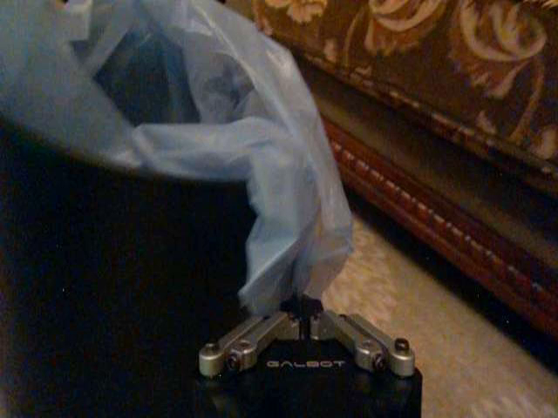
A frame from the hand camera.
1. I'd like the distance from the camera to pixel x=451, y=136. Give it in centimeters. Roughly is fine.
52 cm
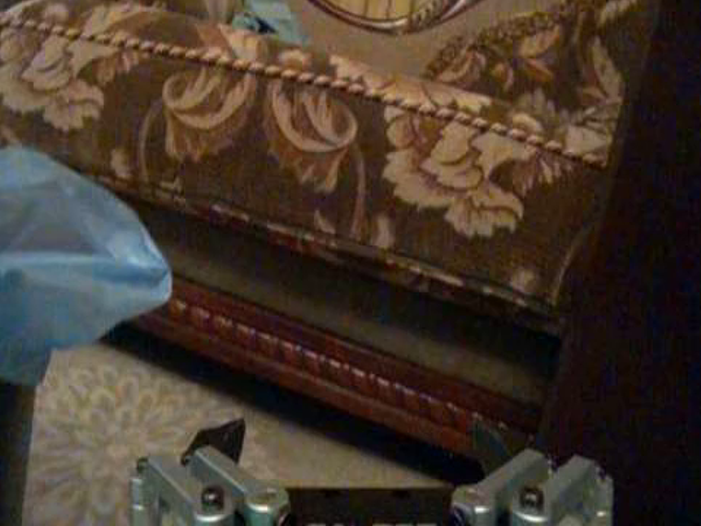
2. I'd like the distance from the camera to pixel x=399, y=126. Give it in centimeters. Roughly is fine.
65 cm
